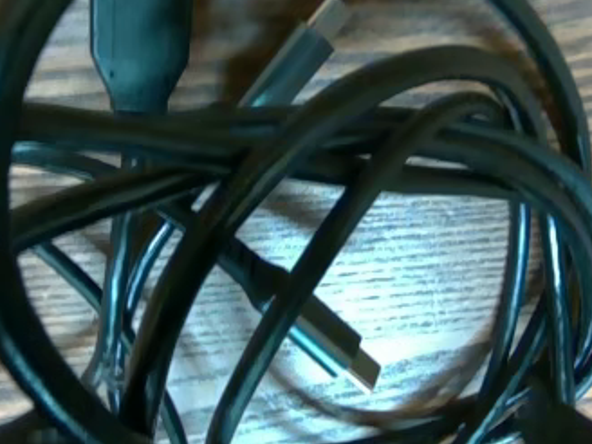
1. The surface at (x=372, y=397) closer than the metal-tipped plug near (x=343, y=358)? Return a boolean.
False
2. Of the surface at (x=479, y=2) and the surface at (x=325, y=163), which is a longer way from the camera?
surface at (x=479, y=2)
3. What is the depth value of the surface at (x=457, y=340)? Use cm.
14.8
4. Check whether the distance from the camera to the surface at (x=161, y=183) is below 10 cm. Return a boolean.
True
